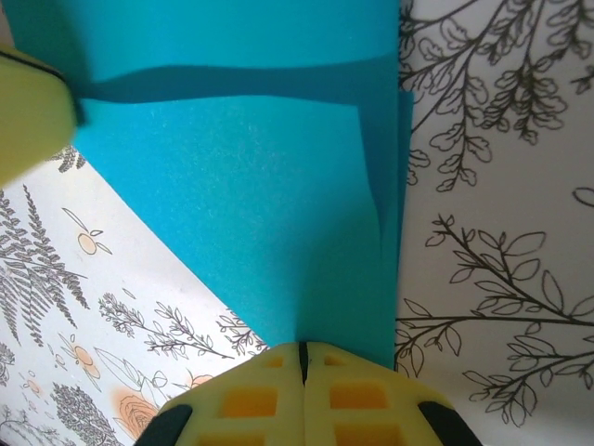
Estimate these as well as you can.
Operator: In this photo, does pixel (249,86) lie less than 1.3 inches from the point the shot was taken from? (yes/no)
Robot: no
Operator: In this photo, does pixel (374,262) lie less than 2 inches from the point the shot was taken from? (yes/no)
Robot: no
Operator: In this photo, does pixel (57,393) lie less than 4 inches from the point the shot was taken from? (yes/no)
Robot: no
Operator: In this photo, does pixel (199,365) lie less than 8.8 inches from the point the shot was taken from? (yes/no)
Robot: yes
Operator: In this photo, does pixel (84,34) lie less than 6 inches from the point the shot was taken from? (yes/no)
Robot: yes
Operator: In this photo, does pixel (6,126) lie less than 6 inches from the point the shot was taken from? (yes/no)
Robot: yes
